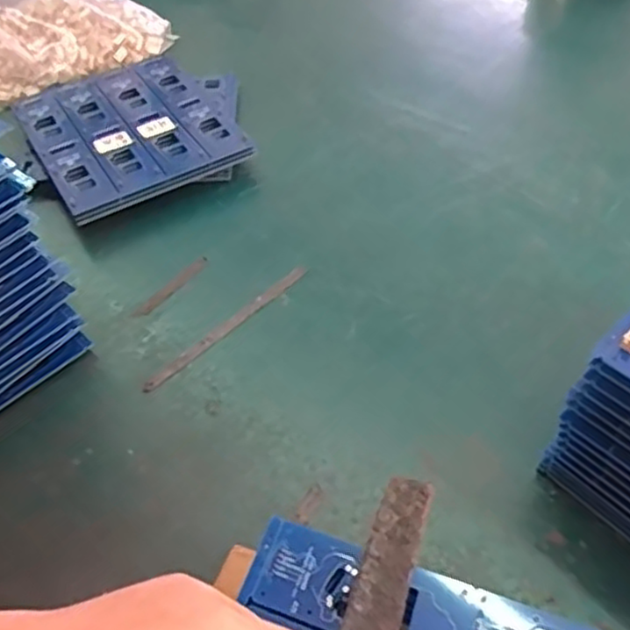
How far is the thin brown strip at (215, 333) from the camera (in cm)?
48.8
